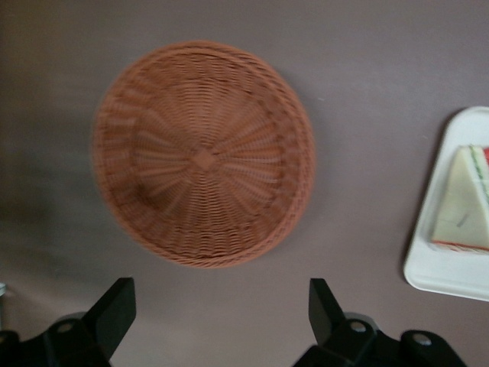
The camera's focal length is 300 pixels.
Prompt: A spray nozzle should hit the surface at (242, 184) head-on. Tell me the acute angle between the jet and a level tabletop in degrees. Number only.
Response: 87

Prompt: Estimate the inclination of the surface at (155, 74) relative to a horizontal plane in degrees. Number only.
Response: 63

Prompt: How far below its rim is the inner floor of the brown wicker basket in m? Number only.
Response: 0.045

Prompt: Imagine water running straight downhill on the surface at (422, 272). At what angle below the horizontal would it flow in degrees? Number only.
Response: 1

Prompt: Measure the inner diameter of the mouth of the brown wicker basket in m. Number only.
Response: 0.276

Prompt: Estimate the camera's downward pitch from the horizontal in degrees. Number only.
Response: 74

